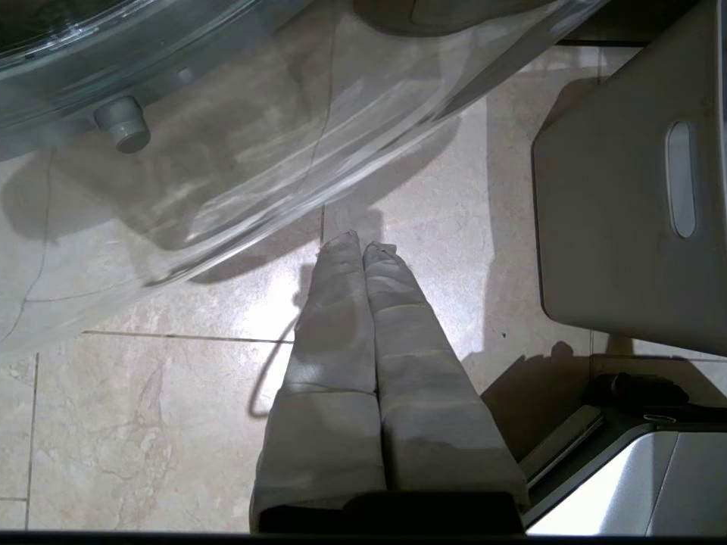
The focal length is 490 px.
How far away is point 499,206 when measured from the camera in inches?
25.13

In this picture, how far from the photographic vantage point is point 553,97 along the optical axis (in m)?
0.650

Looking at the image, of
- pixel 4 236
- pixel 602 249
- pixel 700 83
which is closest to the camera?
pixel 700 83

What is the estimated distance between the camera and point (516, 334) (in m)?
0.636

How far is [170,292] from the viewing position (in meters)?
0.595

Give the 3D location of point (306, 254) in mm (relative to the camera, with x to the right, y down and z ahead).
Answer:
(-72, -22, 614)

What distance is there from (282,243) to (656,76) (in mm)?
402

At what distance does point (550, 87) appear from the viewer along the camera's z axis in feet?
2.133

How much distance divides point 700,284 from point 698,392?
1.251ft

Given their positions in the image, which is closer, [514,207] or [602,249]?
[602,249]

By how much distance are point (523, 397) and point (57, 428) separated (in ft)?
1.912

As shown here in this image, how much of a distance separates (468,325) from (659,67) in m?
0.339

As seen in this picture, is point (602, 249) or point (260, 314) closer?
point (602, 249)

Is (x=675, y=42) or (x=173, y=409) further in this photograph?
(x=173, y=409)

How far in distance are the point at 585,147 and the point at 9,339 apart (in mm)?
688

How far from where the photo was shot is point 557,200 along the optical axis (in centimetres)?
56.7

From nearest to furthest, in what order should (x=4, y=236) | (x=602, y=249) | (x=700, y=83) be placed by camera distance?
(x=700, y=83) < (x=602, y=249) < (x=4, y=236)

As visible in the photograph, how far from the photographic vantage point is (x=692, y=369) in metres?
0.656

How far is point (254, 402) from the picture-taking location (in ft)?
1.975

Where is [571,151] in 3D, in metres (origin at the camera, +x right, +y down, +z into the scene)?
(0.212, -0.125, 0.529)

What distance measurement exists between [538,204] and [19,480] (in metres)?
0.729

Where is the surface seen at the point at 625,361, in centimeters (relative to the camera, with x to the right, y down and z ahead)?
(32.5, 11.1, 64.7)

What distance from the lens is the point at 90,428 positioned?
582 millimetres
